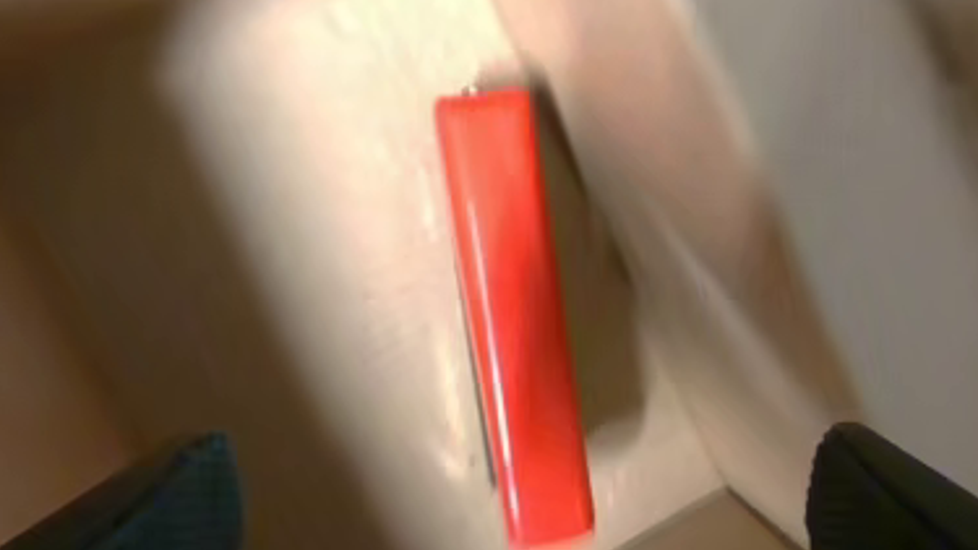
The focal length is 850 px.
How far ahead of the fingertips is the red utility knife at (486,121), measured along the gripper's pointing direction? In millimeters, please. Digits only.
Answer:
100
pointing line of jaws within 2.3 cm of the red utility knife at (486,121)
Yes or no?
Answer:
yes
